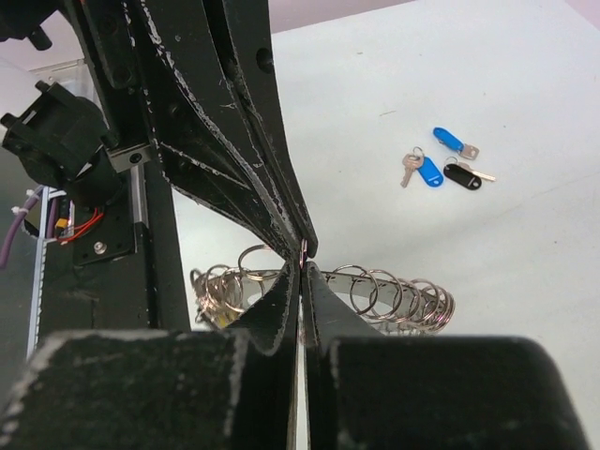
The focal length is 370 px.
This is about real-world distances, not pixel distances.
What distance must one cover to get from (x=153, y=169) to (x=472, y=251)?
418 millimetres

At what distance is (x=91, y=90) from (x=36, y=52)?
127 millimetres

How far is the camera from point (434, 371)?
0.032 metres

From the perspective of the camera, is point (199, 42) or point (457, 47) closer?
point (199, 42)

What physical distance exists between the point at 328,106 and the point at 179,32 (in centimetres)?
42.9

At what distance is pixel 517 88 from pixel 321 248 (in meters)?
0.379

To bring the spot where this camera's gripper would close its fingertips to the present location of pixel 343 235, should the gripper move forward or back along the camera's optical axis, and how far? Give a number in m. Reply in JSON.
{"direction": "forward", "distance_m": 0.276}

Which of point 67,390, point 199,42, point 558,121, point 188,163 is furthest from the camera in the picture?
point 558,121

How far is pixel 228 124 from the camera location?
13.6 cm

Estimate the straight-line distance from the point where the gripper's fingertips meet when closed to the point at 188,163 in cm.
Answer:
7.6

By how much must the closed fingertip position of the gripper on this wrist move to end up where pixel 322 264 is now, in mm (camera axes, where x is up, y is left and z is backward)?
(-25, -21, -259)

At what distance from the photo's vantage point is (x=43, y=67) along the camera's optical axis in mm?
617

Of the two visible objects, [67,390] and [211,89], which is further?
[211,89]

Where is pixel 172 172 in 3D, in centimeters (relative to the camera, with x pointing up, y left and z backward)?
(2.6, 6.3, -17.6)

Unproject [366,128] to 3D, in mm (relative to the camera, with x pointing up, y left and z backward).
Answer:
(135, -85, -503)

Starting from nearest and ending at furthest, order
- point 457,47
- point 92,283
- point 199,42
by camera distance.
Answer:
point 199,42 → point 92,283 → point 457,47

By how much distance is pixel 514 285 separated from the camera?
1.253ft

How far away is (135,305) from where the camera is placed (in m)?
0.394

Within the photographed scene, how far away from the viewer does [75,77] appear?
60.1 centimetres

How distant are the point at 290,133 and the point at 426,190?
199 millimetres

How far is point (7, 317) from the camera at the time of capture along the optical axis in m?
0.398

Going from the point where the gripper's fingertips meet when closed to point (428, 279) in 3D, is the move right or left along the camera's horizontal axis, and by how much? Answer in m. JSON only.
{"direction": "right", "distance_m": 0.135}

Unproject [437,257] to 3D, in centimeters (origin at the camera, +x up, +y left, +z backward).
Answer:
(-3.3, -14.7, -40.4)

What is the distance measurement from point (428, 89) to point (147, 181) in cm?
41.9

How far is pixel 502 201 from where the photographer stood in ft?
1.421

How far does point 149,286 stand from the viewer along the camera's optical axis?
1.338ft

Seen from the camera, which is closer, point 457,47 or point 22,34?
point 22,34
